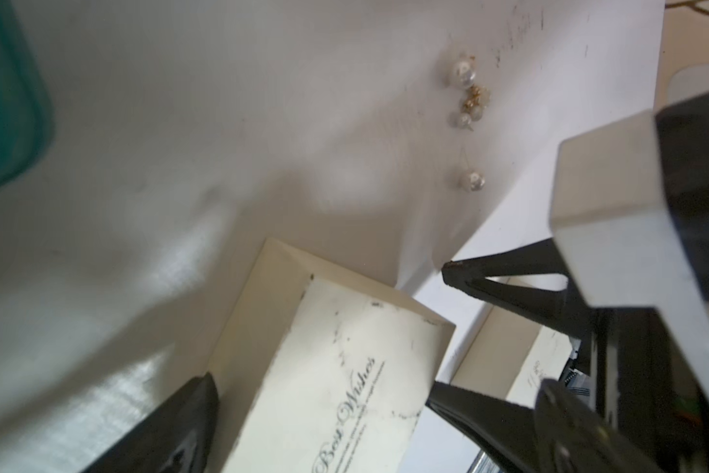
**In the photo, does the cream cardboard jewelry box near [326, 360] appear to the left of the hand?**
yes

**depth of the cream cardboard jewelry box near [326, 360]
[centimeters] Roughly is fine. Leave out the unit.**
10

